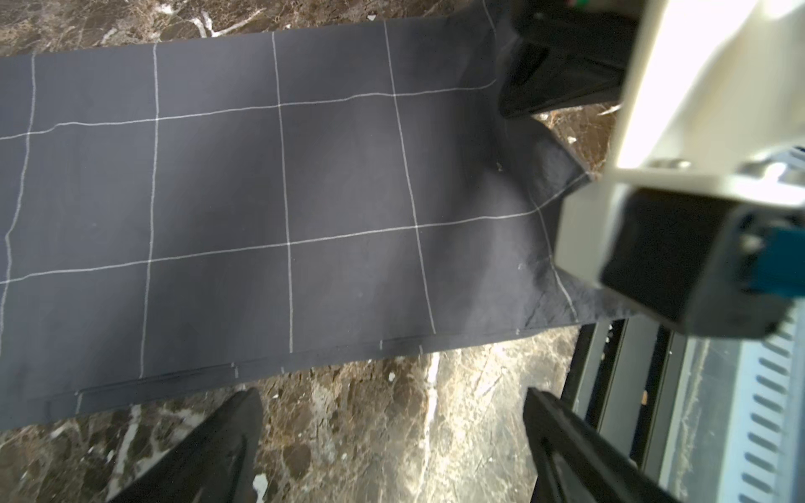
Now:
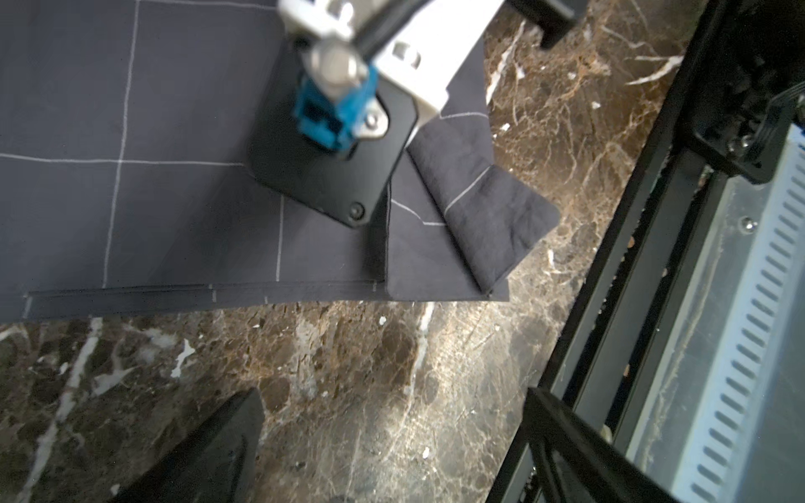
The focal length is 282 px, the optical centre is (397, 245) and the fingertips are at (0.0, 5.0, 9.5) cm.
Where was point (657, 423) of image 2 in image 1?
[684, 453]
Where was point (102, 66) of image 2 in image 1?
[131, 181]
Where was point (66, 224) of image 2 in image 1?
[107, 323]
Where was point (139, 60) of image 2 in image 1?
[161, 171]
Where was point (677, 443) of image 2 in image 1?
[711, 473]
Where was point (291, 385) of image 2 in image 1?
[312, 451]
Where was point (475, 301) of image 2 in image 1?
[479, 346]
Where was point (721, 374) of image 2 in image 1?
[747, 392]
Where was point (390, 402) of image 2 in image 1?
[408, 458]
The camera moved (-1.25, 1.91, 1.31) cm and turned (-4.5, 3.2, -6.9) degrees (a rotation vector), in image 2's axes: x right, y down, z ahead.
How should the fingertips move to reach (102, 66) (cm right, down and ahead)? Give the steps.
Match in image 1: (131, 181)
Lens distortion: small, but non-square pixels can throw off triangulation
Depth by eye ≈ 15.5 cm
Right of the camera ≈ -16.3 cm
Down from the camera ≈ -9.3 cm
From the fingertips = (right, down, depth) − fingertips = (-16.3, -9.3, 15.5) − (0.0, 5.0, 9.5) = (-16.3, -14.3, 6.0) cm
Between the fingers? no
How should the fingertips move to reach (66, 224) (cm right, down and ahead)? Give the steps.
Match in image 1: (107, 323)
Lens distortion: small, but non-square pixels can throw off triangulation
Depth by eye ≈ 14.0 cm
Right of the camera = (x − centre x) × depth ÷ focal length = (66 − 397) × 14.0 ÷ 282 = -16.4 cm
Down from the camera = (y − centre y) × depth ÷ focal length = (224 − 245) × 14.0 ÷ 282 = -1.0 cm
From the fingertips = (right, down, depth) − fingertips = (-16.4, -1.0, 14.0) − (0.0, 5.0, 9.5) = (-16.4, -6.0, 4.5) cm
Between the fingers? no
